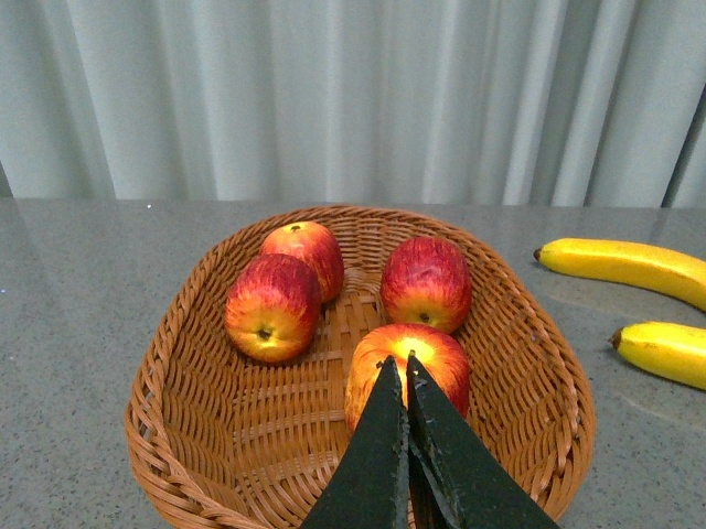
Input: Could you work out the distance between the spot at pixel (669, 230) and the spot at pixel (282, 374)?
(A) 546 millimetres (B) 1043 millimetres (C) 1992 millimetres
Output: A
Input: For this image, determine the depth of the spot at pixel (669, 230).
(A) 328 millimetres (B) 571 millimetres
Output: B
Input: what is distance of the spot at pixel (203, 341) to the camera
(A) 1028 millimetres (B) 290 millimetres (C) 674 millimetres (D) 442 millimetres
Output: B
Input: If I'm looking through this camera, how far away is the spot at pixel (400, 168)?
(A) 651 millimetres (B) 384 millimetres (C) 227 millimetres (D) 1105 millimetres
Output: A
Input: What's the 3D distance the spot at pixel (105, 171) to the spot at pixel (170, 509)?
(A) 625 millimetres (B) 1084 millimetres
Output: A
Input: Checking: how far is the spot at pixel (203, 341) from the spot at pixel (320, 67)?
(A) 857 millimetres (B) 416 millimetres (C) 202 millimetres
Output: B
